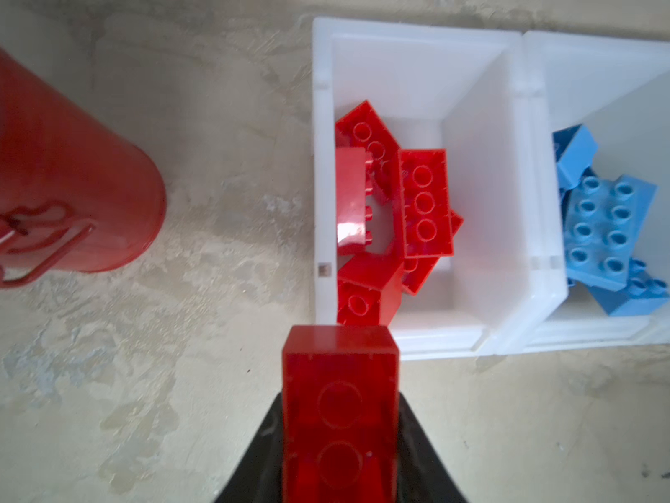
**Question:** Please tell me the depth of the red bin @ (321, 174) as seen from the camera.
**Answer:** ~140 mm.

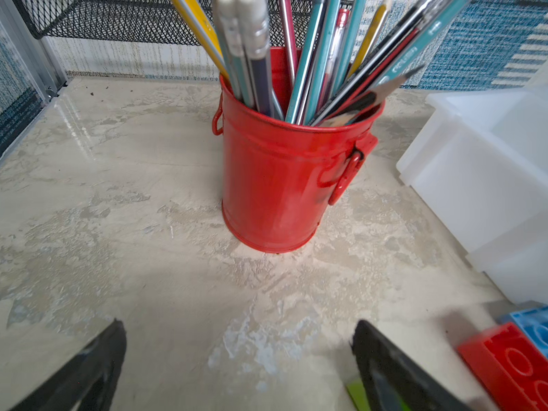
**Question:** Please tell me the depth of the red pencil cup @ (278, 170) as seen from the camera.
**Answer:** ~129 mm.

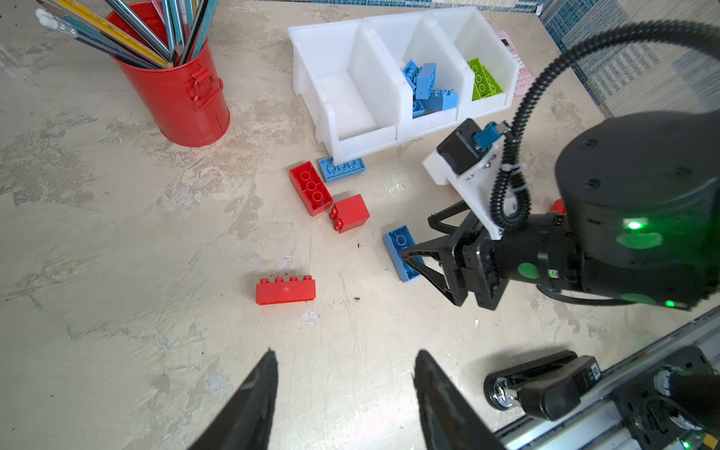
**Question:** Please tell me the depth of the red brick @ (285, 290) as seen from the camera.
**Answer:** ~275 mm.

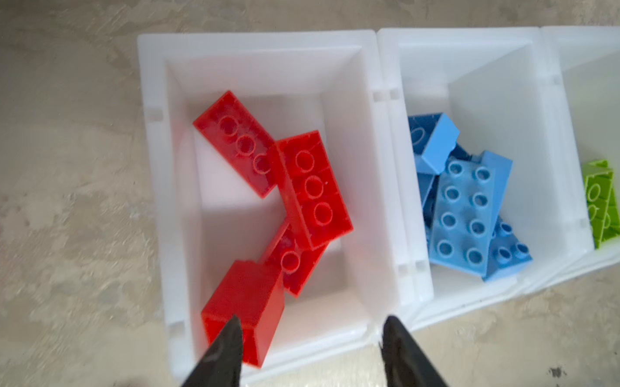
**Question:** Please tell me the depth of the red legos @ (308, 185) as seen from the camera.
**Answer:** ~177 mm.

